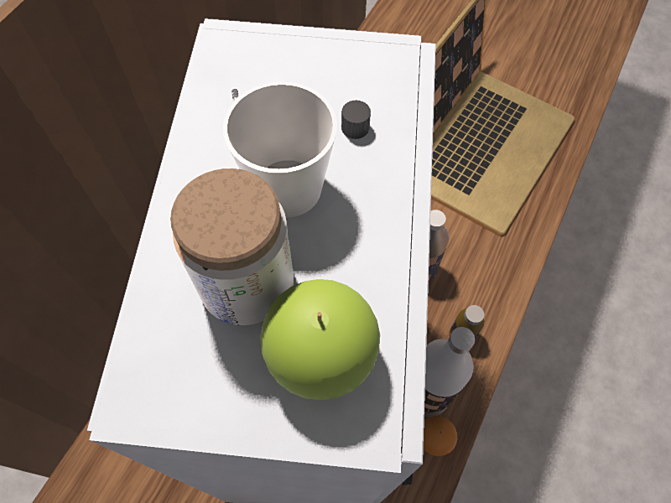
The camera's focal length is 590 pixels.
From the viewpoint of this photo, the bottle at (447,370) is 0.80 m away.
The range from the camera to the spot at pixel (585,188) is 2.18 m.
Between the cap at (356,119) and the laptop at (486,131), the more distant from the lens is the laptop.
